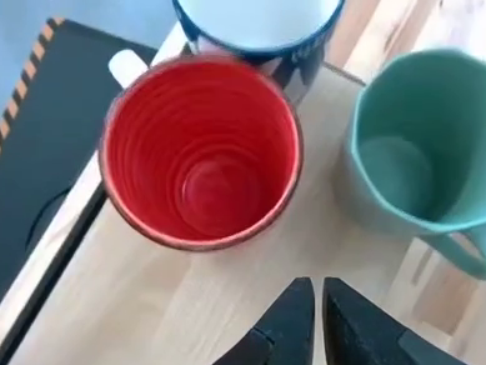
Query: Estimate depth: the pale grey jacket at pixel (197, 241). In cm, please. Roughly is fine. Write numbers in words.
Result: not in frame
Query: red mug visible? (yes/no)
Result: yes
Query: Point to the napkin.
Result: no napkin in view
